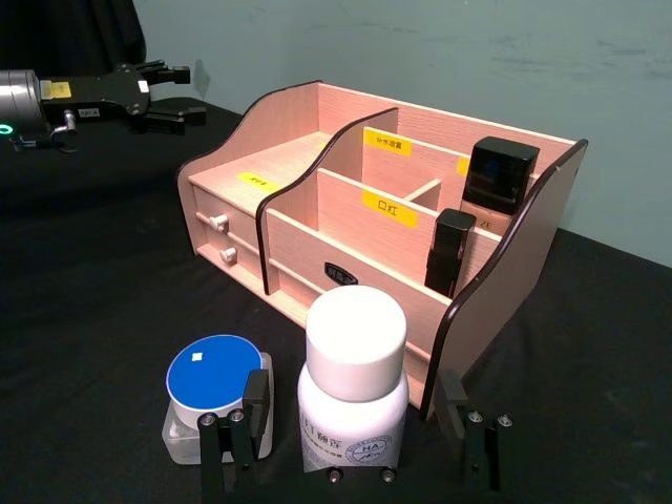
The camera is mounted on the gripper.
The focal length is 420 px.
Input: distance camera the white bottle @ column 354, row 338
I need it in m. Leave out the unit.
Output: 0.136
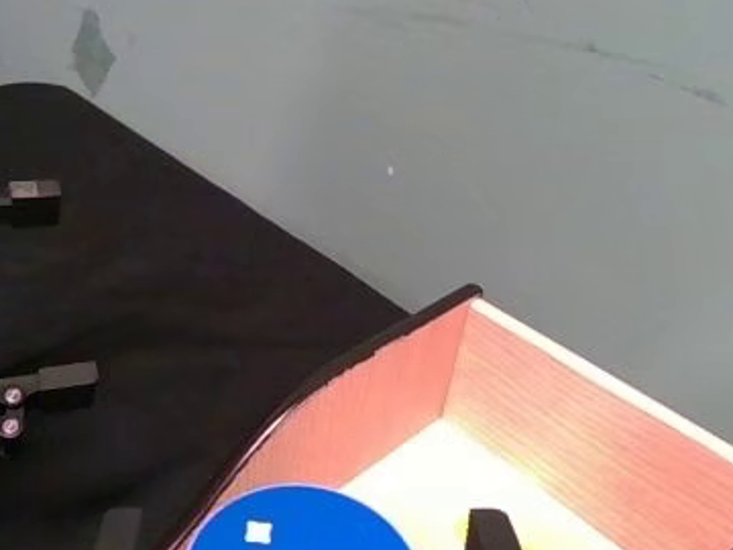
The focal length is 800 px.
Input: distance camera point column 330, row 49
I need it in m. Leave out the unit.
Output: 0.470
